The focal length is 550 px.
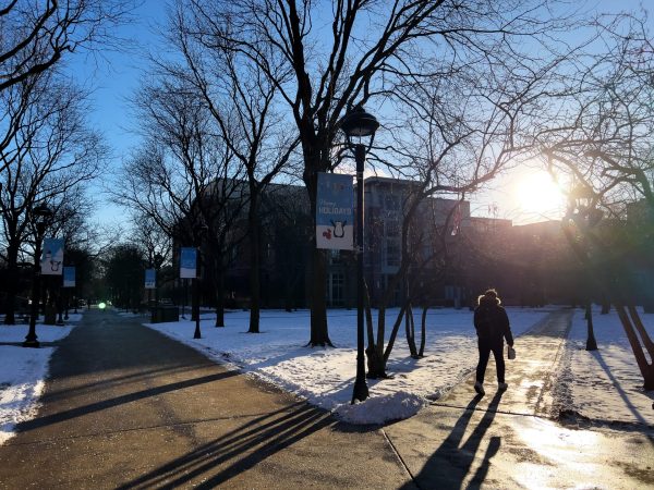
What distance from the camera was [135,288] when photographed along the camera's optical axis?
7225cm

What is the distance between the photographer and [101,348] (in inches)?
676

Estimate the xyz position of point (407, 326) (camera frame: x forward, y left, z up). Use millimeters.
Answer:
(13797, -2022, -2050)

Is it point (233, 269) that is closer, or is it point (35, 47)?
point (35, 47)

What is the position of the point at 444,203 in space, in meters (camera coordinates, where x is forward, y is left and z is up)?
(19.50, -4.18, 1.50)

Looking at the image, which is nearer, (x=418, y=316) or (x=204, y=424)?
(x=204, y=424)

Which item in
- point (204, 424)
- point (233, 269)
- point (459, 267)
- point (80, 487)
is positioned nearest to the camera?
point (80, 487)

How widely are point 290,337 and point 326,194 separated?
525 inches

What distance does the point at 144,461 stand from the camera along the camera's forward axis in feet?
17.6

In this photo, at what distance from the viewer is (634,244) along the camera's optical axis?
1007 cm

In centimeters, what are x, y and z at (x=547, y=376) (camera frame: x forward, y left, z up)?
(1088, -439, -261)

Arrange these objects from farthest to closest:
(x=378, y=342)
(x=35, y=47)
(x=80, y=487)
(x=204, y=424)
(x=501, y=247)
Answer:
1. (x=501, y=247)
2. (x=35, y=47)
3. (x=378, y=342)
4. (x=204, y=424)
5. (x=80, y=487)

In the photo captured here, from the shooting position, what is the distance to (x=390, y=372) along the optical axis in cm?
1114

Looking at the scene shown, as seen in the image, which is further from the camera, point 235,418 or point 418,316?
point 418,316

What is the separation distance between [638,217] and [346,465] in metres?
9.74

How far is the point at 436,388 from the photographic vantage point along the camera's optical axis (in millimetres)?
9250

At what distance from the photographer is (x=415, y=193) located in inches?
546

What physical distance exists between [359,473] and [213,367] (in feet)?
25.9

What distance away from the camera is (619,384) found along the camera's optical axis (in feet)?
31.4

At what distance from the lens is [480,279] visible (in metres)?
53.2

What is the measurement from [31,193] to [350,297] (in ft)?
136

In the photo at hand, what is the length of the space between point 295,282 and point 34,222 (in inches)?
1116

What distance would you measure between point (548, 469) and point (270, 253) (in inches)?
2346
